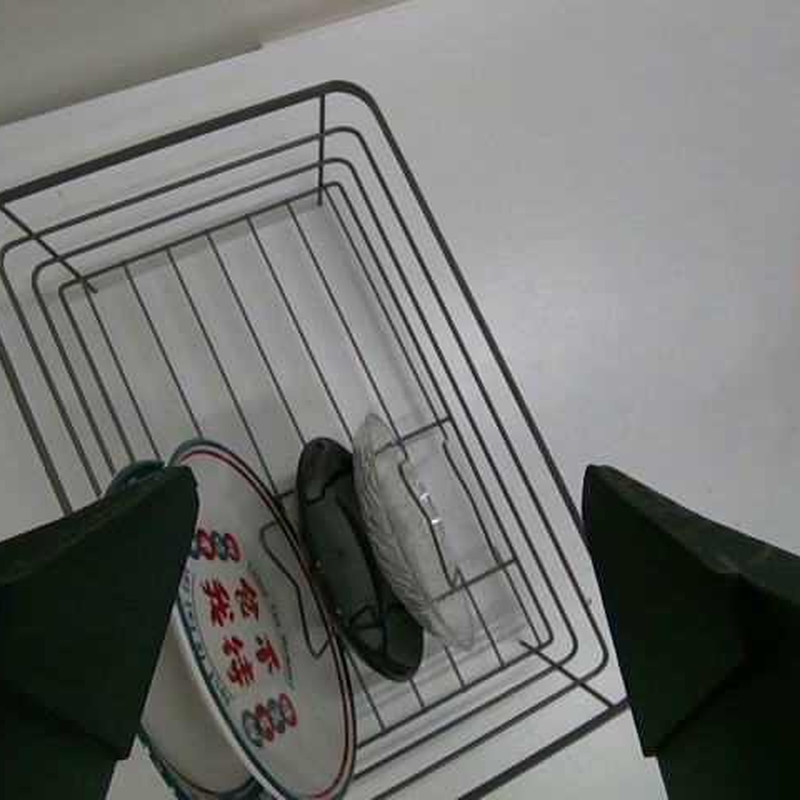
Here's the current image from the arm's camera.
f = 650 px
With the gripper as reference, the dish rack @ [455, 317] sits to the right.
The approach-axis offset between the TCP and the dish rack @ [455, 317] is 11 inches.
